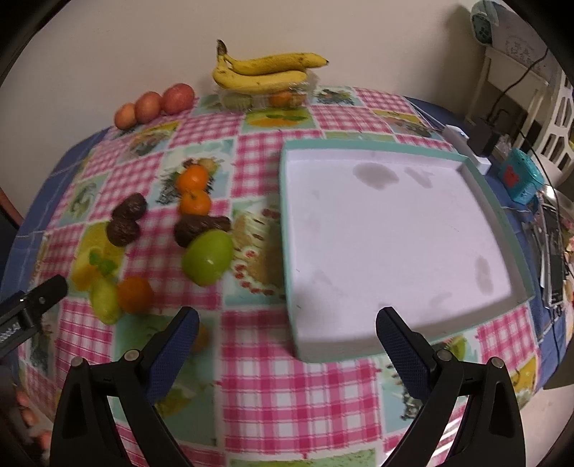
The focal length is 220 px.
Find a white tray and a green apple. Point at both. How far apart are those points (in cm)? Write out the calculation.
White tray: at (405, 227), depth ≈ 21.0 cm
Green apple: at (208, 257), depth ≈ 16.7 cm
Gap across the image ≈ 19.1 cm
Depth gap = 21.0 - 16.7 = 4.3 cm
Total distance = √(gap across the image² + depth gap²) = √(19.1² + 4.3²) = 19.6 cm
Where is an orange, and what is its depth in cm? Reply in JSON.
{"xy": [134, 291], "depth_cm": 15.8}
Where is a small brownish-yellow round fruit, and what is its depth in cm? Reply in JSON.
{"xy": [124, 119], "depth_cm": 35.7}
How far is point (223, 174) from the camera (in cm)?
26.4
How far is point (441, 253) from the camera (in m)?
0.193
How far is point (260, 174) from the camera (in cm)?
25.9
